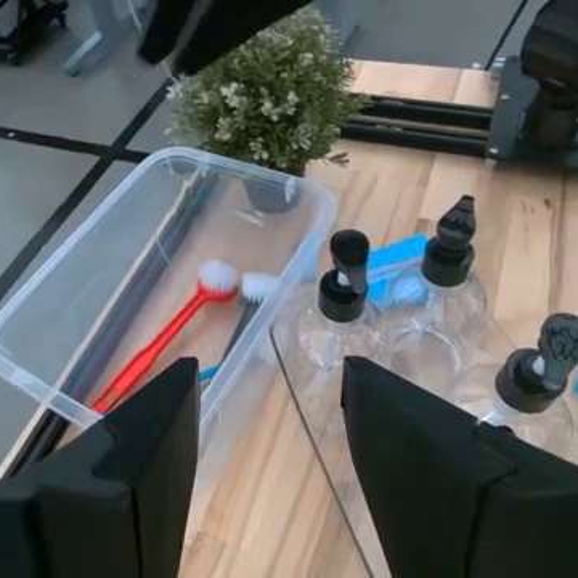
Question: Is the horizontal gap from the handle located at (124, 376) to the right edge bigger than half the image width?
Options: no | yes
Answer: yes

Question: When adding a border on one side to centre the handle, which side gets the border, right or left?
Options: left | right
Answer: left

